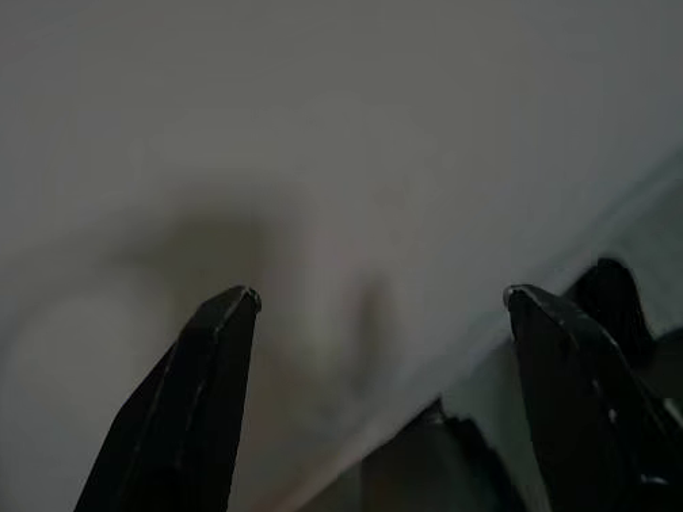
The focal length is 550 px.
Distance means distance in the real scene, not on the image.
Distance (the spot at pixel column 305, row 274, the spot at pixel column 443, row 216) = 6 cm
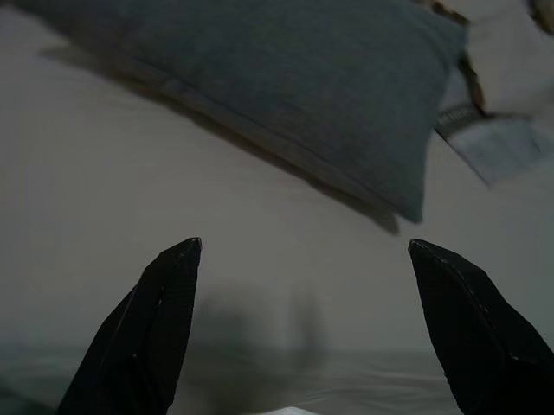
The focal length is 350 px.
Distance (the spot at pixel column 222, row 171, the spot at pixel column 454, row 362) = 30 cm
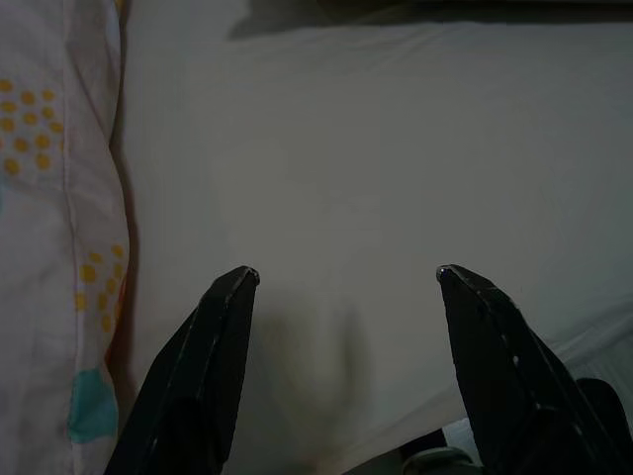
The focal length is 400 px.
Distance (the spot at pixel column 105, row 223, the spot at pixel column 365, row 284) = 17 cm
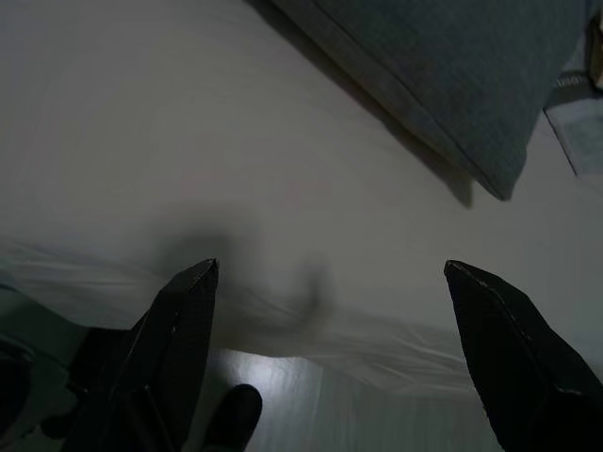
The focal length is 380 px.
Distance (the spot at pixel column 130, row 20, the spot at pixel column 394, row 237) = 28 cm
